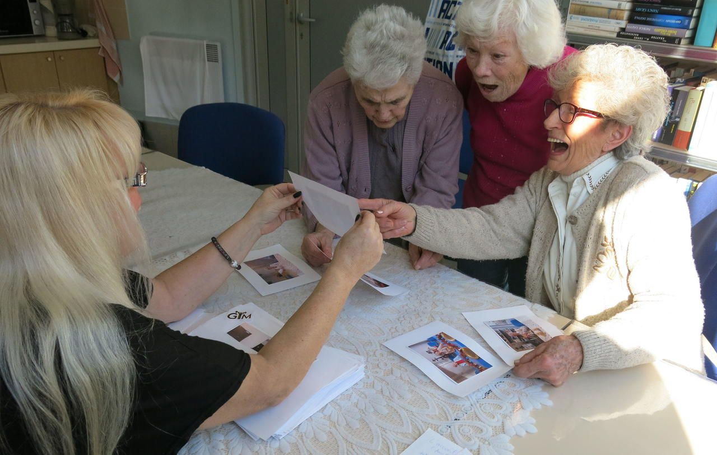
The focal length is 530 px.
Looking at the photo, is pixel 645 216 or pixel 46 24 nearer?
pixel 645 216

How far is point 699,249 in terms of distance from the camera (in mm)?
1603

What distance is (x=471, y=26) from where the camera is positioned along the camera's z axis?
1705 mm

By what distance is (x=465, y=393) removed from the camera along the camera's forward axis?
1.12 meters

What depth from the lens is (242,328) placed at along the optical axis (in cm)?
132

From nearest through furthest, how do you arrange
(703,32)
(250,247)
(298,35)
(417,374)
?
(417,374)
(250,247)
(703,32)
(298,35)

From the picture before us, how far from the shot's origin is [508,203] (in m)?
1.68

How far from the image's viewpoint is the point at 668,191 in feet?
4.35

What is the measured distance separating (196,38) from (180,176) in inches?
94.4

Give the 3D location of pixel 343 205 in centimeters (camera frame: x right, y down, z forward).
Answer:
(-4, -6, 142)

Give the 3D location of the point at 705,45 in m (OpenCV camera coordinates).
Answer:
(1.59, -0.83, 2.43)

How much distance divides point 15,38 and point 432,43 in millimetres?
3626

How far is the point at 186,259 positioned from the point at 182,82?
340 cm

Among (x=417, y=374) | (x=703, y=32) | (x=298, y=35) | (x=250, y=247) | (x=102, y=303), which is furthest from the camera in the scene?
(x=298, y=35)

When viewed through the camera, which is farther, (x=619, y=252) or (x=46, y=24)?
(x=46, y=24)

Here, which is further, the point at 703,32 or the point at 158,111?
the point at 158,111

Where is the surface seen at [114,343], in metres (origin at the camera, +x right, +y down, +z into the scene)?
(-0.38, 0.18, 0.82)

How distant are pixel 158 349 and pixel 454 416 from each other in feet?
1.93

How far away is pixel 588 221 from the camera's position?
4.84ft

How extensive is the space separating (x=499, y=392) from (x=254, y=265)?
843 mm

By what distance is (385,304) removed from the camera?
1.46 m

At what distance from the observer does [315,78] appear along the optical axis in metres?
4.33

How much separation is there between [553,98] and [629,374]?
85cm
